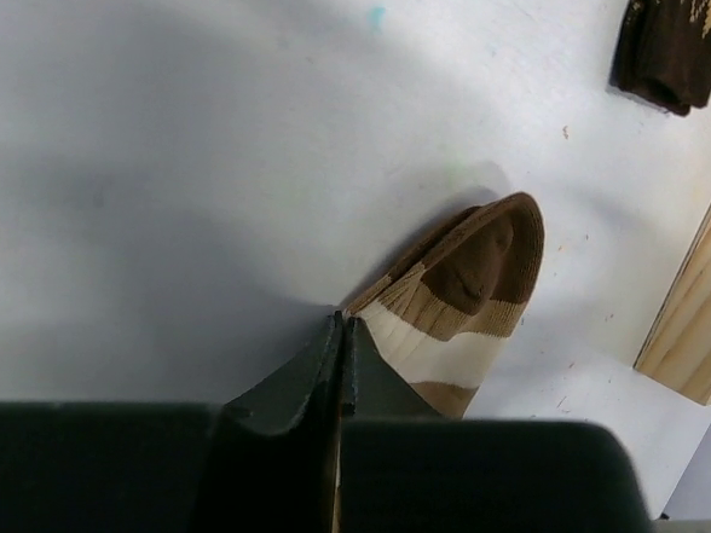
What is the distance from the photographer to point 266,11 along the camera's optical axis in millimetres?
108

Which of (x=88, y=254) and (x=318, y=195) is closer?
(x=88, y=254)

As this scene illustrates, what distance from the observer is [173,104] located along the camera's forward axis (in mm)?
104

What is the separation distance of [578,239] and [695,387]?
0.578ft

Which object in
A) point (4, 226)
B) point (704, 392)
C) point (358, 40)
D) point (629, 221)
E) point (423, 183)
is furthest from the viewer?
point (704, 392)

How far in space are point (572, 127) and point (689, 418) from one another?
19.35 inches

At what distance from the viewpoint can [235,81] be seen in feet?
0.36

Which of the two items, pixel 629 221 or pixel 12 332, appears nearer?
pixel 12 332

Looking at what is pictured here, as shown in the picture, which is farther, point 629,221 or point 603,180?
point 629,221

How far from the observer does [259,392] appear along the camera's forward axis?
0.283ft

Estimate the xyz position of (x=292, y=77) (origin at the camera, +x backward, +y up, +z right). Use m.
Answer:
(-0.117, 0.046, -0.016)

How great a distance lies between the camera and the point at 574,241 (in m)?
0.23

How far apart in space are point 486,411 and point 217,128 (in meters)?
0.19

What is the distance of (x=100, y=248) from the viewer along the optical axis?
0.10 metres

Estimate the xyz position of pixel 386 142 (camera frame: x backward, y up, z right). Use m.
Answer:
(-0.140, 0.037, 0.009)

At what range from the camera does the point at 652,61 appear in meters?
0.18

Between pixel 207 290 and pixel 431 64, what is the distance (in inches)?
3.58

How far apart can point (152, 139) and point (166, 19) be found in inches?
0.96

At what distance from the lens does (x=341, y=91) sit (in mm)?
126

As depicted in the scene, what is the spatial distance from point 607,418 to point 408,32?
33.1cm

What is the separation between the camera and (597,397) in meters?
0.32

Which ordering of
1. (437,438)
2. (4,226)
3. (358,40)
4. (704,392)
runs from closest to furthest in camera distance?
(437,438), (4,226), (358,40), (704,392)

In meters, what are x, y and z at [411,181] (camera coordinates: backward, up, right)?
(-0.151, 0.027, 0.018)
